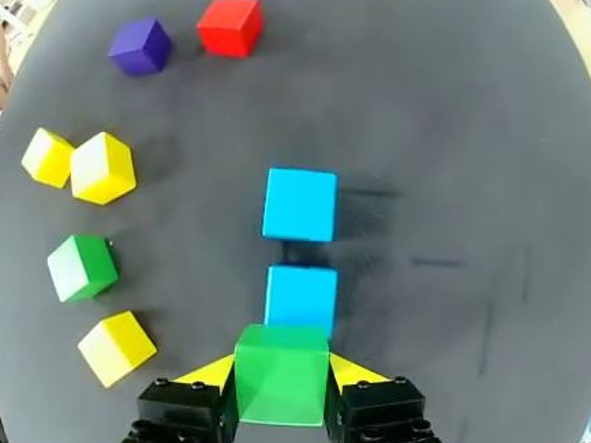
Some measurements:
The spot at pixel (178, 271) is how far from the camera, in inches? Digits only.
5.9
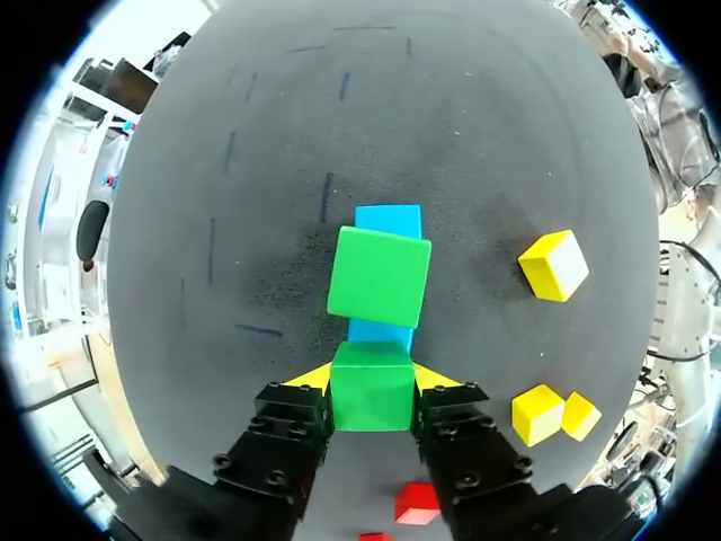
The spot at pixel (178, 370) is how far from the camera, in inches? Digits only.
5.8
